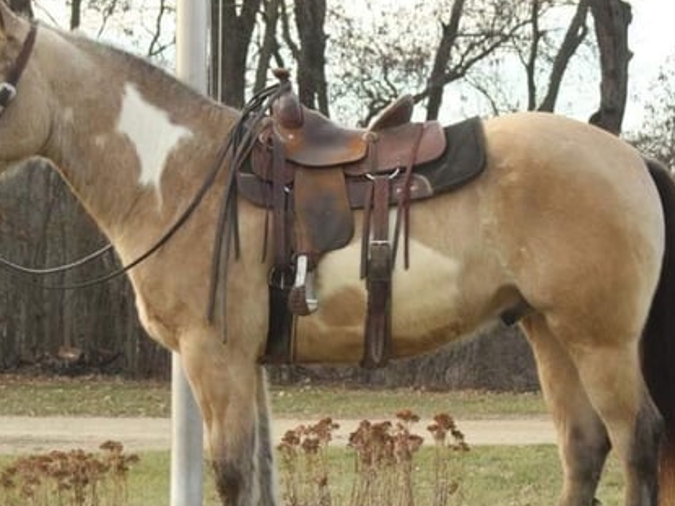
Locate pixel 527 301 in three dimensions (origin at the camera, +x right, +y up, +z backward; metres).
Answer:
(0.71, -0.18, -4.82)

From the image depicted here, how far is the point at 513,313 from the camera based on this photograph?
4.94m

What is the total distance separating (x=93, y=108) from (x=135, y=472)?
4.79m

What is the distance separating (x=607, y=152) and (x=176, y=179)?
164 centimetres

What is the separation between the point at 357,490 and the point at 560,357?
70.8 inches

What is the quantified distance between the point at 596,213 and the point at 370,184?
0.84 metres

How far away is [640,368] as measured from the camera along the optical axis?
4.86 metres

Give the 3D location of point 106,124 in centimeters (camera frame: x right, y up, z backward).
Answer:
(-89, 49, -499)

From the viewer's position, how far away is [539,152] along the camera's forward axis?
4.77 metres

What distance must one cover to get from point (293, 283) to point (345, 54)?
10.5m

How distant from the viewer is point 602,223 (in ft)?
15.4

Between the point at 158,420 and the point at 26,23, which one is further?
the point at 158,420

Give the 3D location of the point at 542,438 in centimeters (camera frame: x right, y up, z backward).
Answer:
(176, -159, -1099)

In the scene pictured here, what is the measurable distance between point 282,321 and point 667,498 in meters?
1.64

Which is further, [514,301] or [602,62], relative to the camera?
[602,62]

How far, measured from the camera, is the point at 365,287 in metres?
4.77

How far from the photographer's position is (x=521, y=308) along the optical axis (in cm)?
491

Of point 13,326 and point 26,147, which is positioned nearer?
point 26,147

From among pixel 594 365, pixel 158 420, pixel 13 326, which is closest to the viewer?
pixel 594 365

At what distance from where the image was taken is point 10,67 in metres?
4.81

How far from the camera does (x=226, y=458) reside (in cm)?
471

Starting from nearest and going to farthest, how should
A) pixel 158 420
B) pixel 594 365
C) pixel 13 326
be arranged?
pixel 594 365, pixel 158 420, pixel 13 326

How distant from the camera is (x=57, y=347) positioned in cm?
1557
